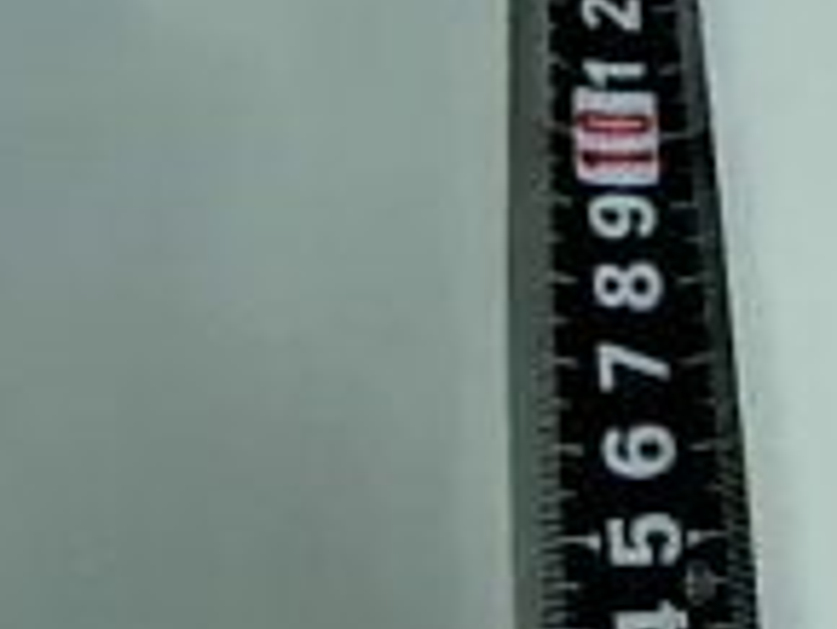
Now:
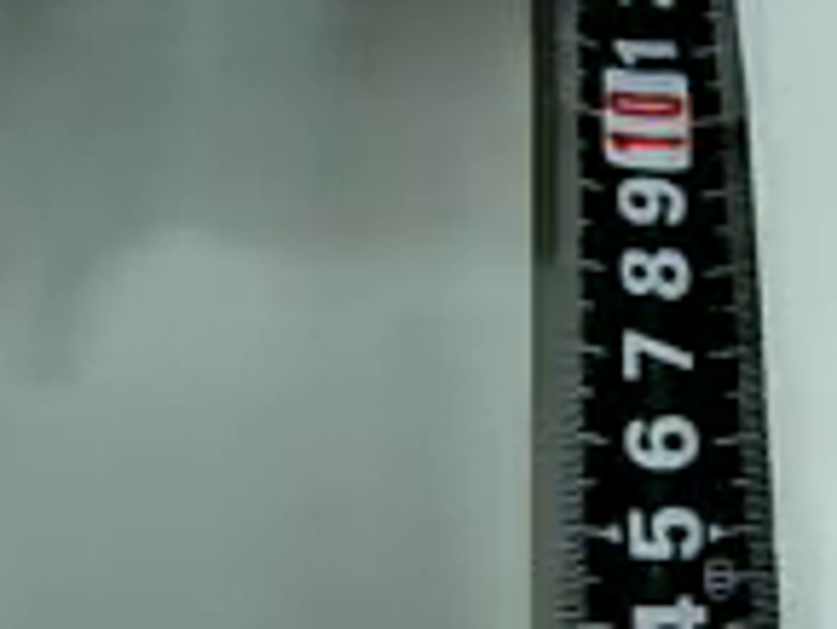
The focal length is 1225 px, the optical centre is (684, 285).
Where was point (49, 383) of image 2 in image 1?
out of view
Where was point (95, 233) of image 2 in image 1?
out of view
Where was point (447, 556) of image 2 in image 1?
out of view
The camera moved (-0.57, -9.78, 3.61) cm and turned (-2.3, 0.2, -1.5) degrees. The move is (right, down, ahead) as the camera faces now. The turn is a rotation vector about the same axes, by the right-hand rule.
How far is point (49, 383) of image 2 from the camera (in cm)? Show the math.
Match in image 1: out of view, so can't triangulate
Estimated depth: about 15.1 cm
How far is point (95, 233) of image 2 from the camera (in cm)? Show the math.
Match in image 1: out of view, so can't triangulate
Estimated depth: about 15.8 cm
